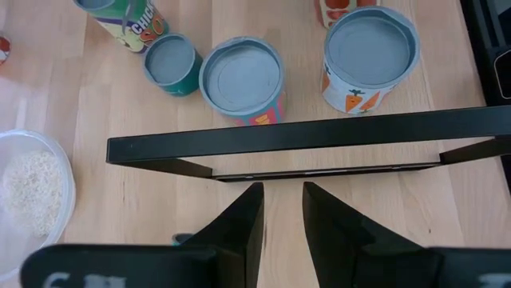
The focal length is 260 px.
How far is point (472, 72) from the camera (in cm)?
27.5
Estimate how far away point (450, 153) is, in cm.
20.0
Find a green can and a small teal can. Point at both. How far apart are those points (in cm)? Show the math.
Green can: pixel (132, 19), depth ≈ 28.1 cm
Small teal can: pixel (172, 59), depth ≈ 29.6 cm
Difference in the image plane ≈ 5.6 cm
Depth difference = 29.6 - 28.1 = 1.5 cm
Straight-line distance = sqrt(difference in the image plane^2 + depth difference^2) = sqrt(5.6^2 + 1.5^2) = 5.8 cm
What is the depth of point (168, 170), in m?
0.164
